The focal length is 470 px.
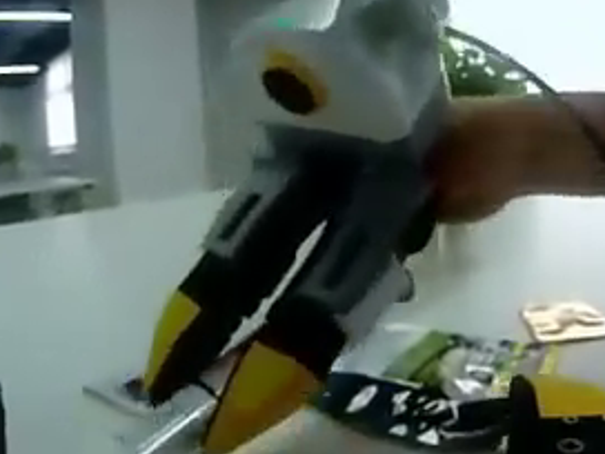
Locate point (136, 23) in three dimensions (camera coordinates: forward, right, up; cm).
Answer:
(272.7, -106.4, 131.4)

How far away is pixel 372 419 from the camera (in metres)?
0.227

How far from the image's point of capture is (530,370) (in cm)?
25.0

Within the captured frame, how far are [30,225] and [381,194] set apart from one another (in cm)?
92.7

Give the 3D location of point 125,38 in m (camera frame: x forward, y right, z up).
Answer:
(2.686, -1.117, 1.188)

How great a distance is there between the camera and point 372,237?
0.574 ft

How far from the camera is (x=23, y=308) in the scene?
403 millimetres

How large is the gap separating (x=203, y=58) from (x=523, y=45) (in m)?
2.799

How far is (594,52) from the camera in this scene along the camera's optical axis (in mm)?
2039

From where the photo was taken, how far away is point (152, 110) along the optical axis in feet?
9.474

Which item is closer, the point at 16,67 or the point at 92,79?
the point at 92,79

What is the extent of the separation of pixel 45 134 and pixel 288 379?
534.9 cm

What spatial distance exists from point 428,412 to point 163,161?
2.973m

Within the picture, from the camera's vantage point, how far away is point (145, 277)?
20.06 inches

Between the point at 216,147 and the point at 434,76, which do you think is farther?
the point at 216,147

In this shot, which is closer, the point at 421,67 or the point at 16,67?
the point at 421,67

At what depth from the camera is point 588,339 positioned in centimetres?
27.6

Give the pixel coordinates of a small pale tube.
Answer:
(167,432)
